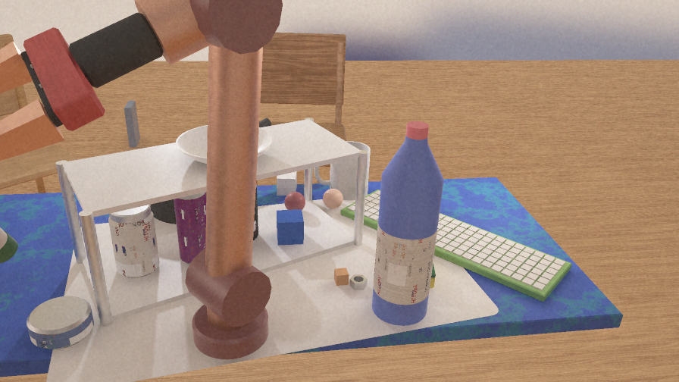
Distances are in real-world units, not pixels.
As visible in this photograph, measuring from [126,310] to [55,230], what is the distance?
1.066ft

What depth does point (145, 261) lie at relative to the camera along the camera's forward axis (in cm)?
92.7

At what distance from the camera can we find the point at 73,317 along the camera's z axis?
31.75 inches

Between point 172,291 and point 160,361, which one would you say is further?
point 172,291

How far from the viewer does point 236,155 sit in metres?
0.689

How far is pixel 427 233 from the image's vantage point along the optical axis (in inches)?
31.55

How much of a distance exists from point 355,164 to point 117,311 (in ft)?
1.821

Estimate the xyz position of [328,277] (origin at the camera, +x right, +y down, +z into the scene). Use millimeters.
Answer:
(-19, 150, 973)

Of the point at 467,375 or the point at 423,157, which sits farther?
the point at 467,375

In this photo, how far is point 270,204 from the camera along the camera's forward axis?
47.46 inches

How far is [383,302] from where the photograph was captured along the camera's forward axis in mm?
862

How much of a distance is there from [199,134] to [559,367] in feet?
4.792

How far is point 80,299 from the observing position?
2.768 ft

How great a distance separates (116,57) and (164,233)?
63.6 centimetres

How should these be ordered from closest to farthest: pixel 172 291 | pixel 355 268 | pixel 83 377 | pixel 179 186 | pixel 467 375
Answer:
1. pixel 83 377
2. pixel 179 186
3. pixel 172 291
4. pixel 355 268
5. pixel 467 375

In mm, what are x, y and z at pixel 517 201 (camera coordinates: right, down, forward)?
(396, 24, 1255)

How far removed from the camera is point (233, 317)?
759mm
